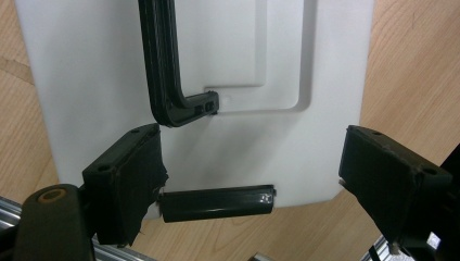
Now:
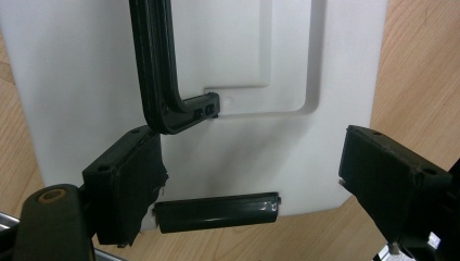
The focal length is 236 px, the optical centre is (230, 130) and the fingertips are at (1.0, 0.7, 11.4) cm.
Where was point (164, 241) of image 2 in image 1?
[166, 232]
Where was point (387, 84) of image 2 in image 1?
[378, 84]
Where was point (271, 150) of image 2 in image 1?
[267, 145]
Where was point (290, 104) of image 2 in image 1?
[284, 103]
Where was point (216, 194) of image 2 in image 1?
[215, 185]
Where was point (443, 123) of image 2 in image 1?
[432, 121]
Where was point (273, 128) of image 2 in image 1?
[269, 125]
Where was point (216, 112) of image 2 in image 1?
[215, 109]
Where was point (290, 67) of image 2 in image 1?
[283, 68]
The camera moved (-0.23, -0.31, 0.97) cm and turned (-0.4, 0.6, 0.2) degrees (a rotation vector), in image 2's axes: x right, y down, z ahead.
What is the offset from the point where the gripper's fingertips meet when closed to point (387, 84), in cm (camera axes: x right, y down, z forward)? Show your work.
Match in image 1: (378, 84)
Lens distortion: small
Without the rotation = (378, 84) rotated by (0.4, -0.6, -0.2) degrees = (375, 82)
Disparity in x = 375 - 387 = -12 px
Pixels from centre = 375 - 230 = 145 px
Depth = (focal length * move right - pixels from centre * move ahead) / disparity = (236 * (-0.23) - 145 * 0.97) / (-12) = (-54.28 - 140.65) / (-12) = -194.93 / (-12) = 16.2 cm
Right of the camera = (x - centre x) * depth / focal length = (387 - 230) * 16.2 / 236 = 10.8 cm
Down from the camera = (y - centre y) * depth / focal length = (84 - 130) * 16.2 / 236 = -3.2 cm
Offset = (right, down, depth) - fingertips = (10.8, -3.2, 16.2) - (1.0, 0.7, 11.4) = (9.8, -3.9, 4.8) cm
Between the fingers? no
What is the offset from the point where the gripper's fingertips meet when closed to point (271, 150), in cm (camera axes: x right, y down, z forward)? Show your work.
Match in image 1: (267, 145)
Lens distortion: small
Without the rotation = (267, 145) rotated by (0.4, -0.6, -0.2) degrees = (265, 143)
Disparity in y = 143 - 150 = -7 px, too small to triangulate
Depth: about 12.8 cm
Right of the camera = (x - centre x) * depth / focal length = (271 - 230) * 12.8 / 236 = 2.2 cm
Down from the camera = (y - centre y) * depth / focal length = (150 - 130) * 12.8 / 236 = 1.1 cm
Offset = (right, down, depth) - fingertips = (2.2, 1.1, 12.8) - (1.0, 0.7, 11.4) = (1.2, 0.4, 1.4) cm
Between the fingers? maybe
